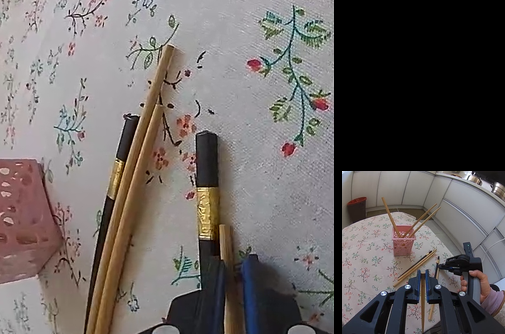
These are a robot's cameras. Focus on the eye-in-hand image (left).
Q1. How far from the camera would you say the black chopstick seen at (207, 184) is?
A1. That's 130 mm.

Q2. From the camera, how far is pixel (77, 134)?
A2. Around 208 mm.

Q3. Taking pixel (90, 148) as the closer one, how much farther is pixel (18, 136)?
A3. My estimate is 88 mm.

